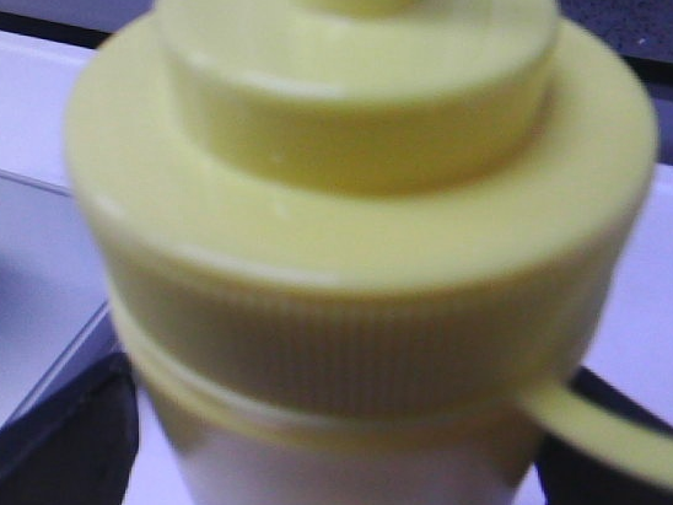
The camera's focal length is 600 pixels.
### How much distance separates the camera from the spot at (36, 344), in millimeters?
Roughly 195 mm.

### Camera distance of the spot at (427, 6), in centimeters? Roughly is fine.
The camera is 6 cm from the spot at (427, 6).

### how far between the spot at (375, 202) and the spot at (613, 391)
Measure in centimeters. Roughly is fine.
Just about 6 cm.

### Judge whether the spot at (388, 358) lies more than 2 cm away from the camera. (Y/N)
Y

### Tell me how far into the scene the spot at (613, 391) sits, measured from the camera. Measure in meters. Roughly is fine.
0.10 m.

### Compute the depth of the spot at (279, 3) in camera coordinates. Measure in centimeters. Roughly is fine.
Somewhere near 6 cm.

